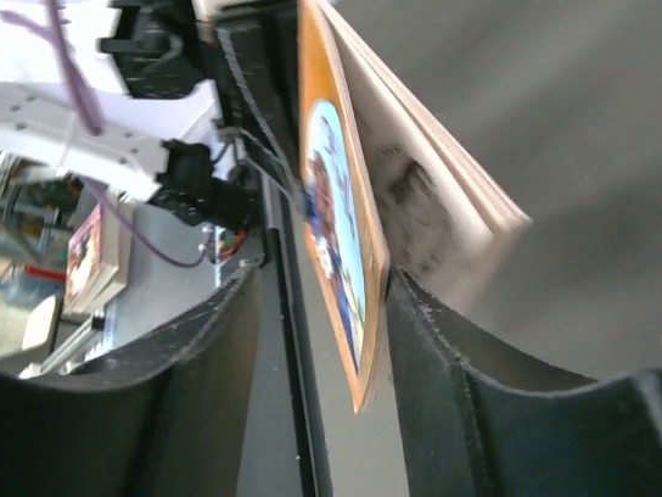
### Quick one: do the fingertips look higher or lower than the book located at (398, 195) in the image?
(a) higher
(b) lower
b

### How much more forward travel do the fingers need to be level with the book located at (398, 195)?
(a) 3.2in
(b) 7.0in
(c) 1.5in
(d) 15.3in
c

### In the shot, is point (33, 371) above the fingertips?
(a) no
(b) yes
a

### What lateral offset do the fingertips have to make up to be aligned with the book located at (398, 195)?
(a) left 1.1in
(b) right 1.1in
b

